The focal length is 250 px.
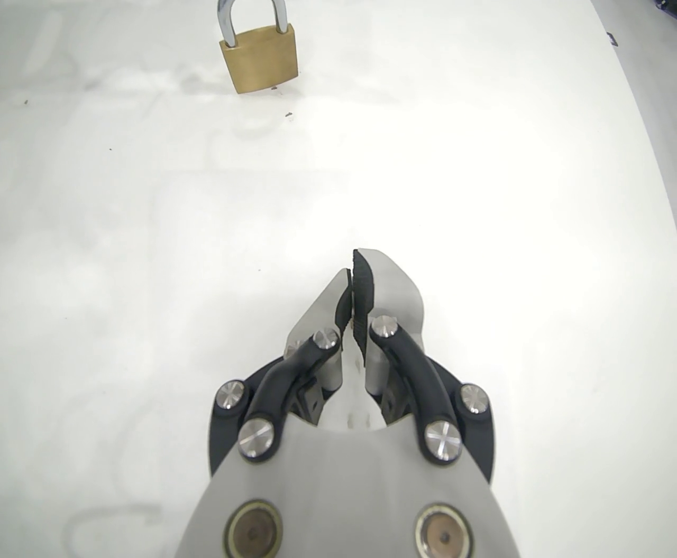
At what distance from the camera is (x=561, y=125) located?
0.661 ft

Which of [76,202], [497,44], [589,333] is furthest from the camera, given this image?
[497,44]

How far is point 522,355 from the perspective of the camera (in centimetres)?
16.1

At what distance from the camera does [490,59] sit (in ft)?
0.665

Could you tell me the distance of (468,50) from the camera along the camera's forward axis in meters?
0.201

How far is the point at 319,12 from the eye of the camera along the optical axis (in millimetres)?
189

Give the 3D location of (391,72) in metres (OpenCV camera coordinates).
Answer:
(0.036, -0.149, 0.187)

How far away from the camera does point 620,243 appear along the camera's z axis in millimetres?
189

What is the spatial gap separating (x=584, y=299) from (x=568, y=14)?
1.003ft

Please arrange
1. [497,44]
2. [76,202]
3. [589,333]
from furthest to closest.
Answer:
1. [497,44]
2. [589,333]
3. [76,202]

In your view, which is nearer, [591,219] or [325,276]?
[325,276]

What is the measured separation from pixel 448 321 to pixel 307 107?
0.174 m

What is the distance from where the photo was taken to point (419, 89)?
0.187 meters

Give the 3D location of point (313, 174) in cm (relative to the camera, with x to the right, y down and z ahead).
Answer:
(-1.9, -6.1, 16.5)

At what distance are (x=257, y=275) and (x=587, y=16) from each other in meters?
0.436

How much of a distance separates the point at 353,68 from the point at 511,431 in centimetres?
27.4

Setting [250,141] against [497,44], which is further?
[497,44]

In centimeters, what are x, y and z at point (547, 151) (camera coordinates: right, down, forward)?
(16.3, -9.3, 19.4)

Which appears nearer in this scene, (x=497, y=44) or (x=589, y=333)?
(x=589, y=333)

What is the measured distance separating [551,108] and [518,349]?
205 mm

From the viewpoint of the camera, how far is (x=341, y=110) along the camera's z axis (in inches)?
6.94

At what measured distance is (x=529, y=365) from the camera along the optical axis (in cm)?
16.0

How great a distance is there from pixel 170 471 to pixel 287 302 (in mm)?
114
